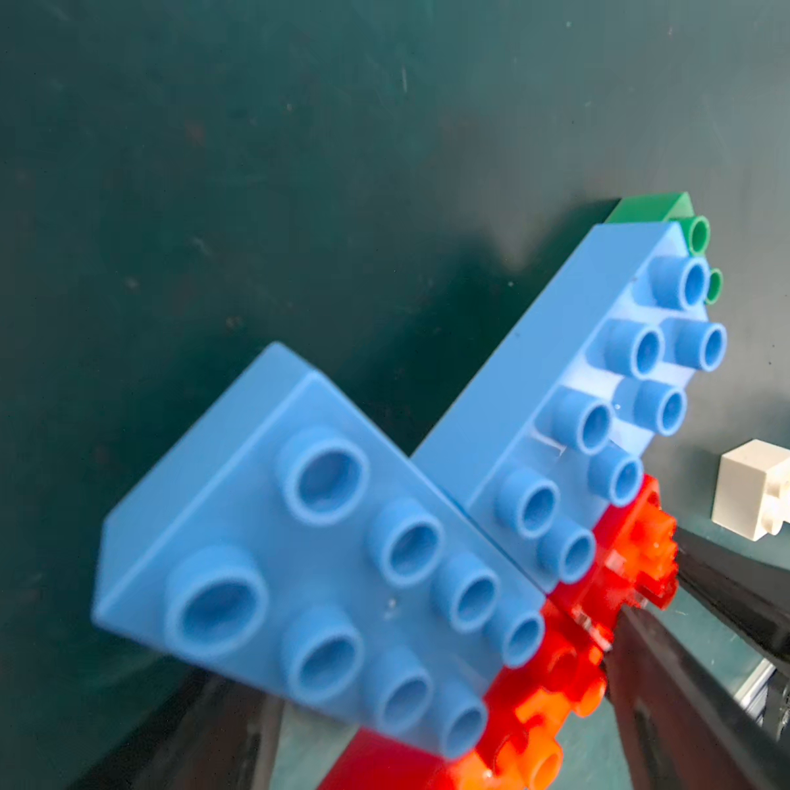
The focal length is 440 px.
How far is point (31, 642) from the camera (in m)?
0.071
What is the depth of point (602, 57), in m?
0.110
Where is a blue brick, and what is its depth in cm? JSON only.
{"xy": [622, 289], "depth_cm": 8.6}
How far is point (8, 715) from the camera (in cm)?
7.2
